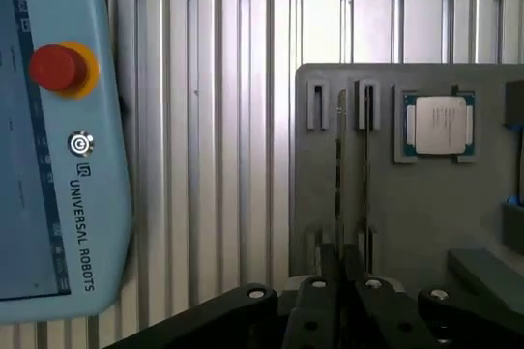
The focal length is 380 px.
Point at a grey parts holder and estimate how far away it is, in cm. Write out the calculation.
Position in the image: (435, 206)
Opposite edges: (295, 176), (516, 179)
Size in the image = sqrt((516 - 295)**2 + (179 - 176)**2) = 221 px
Real size ~ 17.2 cm
Depth = focal length * real size / size in the image = 380 * 17.2 / 221 = 29.6 cm
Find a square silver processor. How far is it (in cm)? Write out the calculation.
Position in the image: (439, 122)
Opposite edges: (407, 125), (471, 125)
Size in the image = 471 - 407 = 64 px
Real size ~ 4.8 cm
Depth = focal length * real size / size in the image = 380 * 4.8 / 64 = 28.5 cm
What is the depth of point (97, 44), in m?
0.251
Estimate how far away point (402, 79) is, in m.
0.289
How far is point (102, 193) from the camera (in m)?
0.258
